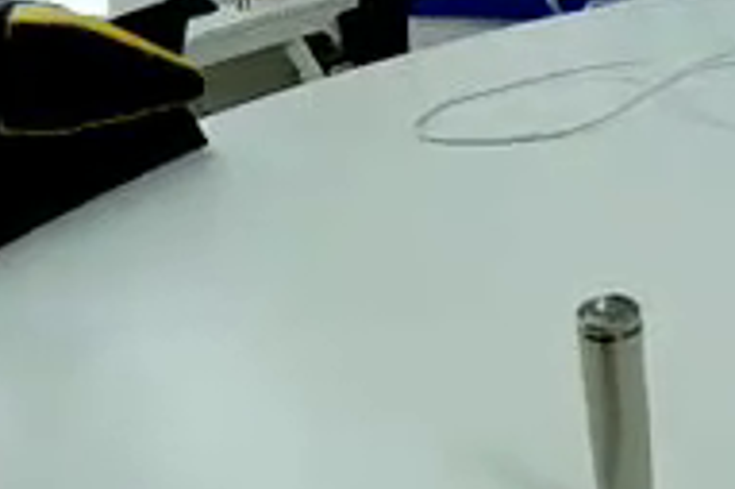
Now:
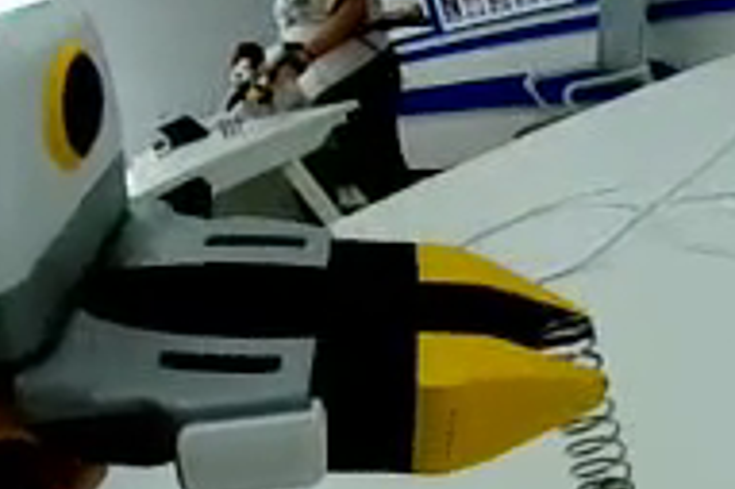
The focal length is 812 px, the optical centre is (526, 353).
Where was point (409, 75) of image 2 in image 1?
out of view
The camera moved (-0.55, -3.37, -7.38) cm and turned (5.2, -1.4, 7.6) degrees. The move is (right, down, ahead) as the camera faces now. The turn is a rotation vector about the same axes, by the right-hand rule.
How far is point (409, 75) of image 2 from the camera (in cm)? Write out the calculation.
Match in image 1: out of view, so can't triangulate
Depth by eye ≈ 417.9 cm
